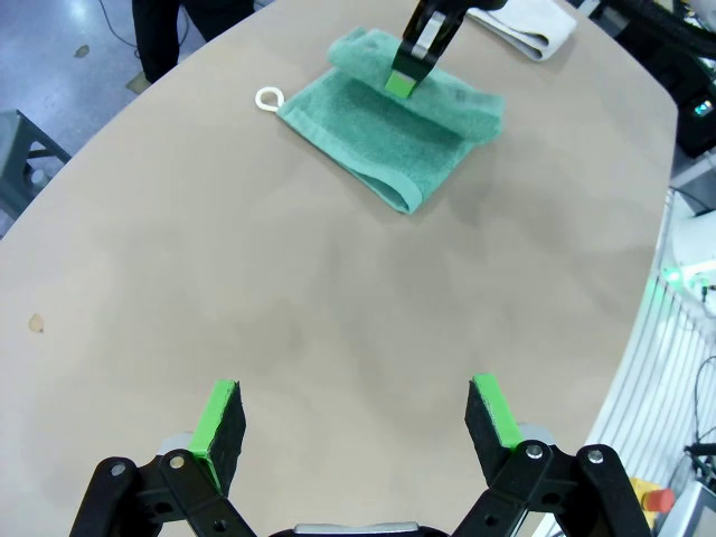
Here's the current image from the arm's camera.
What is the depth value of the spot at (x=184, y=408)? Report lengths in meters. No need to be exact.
0.29 meters

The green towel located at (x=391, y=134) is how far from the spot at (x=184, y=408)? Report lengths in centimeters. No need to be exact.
32 centimeters

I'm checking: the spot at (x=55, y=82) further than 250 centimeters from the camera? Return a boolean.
False

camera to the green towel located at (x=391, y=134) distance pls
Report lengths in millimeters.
392 millimeters

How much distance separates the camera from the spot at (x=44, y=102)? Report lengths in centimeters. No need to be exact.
115 centimeters

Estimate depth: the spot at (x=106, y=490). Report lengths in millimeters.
74 millimeters

